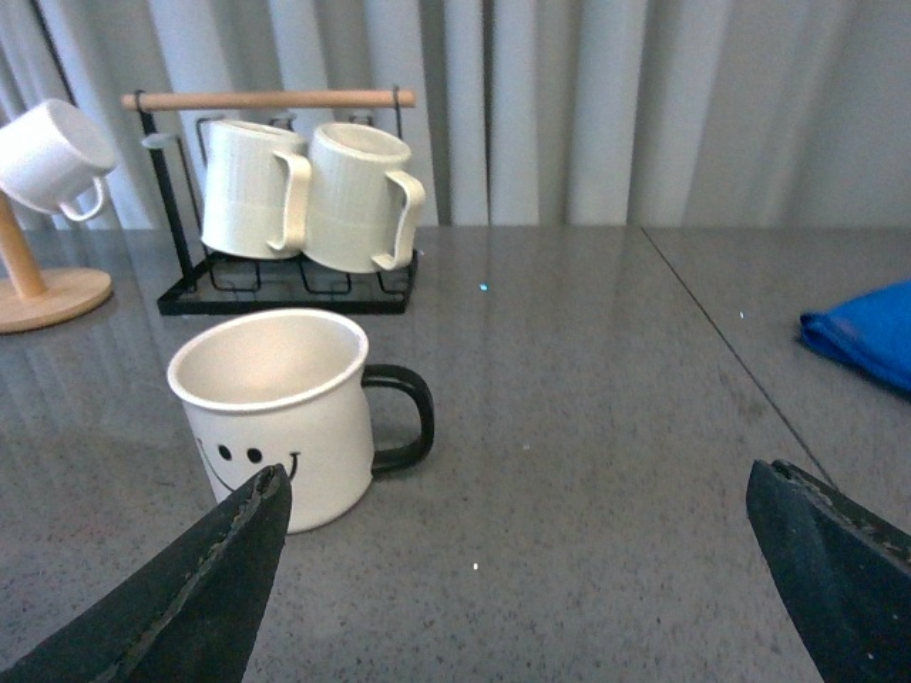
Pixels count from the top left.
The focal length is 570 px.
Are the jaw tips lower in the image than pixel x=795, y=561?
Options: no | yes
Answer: no
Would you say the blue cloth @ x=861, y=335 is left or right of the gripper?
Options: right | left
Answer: right
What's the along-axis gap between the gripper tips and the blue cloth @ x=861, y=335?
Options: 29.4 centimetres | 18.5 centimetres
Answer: 29.4 centimetres
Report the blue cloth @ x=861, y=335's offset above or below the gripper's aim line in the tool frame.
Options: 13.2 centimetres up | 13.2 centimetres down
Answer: 13.2 centimetres down
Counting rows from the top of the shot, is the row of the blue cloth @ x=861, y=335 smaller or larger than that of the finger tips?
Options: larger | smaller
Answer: smaller
